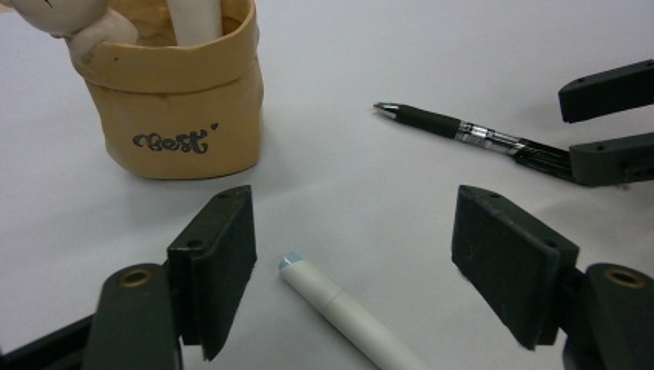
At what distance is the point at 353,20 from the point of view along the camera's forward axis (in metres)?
0.316

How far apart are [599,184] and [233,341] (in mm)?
183

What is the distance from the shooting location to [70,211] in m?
0.167

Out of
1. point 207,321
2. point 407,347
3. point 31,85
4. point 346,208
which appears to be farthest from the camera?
point 31,85

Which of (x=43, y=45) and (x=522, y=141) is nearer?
(x=522, y=141)

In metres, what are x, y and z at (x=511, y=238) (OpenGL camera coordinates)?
(0.042, -0.012, -0.075)

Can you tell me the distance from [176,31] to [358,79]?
13.8 cm

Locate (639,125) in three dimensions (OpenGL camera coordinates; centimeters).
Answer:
(22.5, 4.2, -23.7)

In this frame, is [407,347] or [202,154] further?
[202,154]

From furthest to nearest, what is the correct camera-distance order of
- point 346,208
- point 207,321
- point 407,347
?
1. point 346,208
2. point 407,347
3. point 207,321

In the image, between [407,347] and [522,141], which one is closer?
[407,347]

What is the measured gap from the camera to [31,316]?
135 mm

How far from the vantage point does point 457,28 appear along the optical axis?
0.319 metres

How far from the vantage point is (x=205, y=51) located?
126 mm

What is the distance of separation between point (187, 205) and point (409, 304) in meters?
0.119

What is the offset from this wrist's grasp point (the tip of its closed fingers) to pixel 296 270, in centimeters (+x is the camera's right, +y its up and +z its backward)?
(-2.3, -3.0, -2.9)

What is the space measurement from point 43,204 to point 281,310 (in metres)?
0.136

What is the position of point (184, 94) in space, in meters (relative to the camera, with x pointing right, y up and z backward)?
(-0.058, 0.037, -0.136)

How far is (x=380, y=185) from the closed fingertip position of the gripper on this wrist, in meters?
0.079

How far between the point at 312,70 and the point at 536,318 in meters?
0.230

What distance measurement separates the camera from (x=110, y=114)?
14.3cm

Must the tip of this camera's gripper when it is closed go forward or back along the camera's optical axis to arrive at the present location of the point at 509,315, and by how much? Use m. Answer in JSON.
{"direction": "back", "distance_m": 0.036}

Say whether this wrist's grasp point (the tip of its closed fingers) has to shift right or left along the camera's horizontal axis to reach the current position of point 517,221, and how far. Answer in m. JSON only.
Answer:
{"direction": "right", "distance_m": 0.033}

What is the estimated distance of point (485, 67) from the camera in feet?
0.910

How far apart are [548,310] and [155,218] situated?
0.166 m

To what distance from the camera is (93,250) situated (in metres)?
0.155

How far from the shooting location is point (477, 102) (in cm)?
24.4
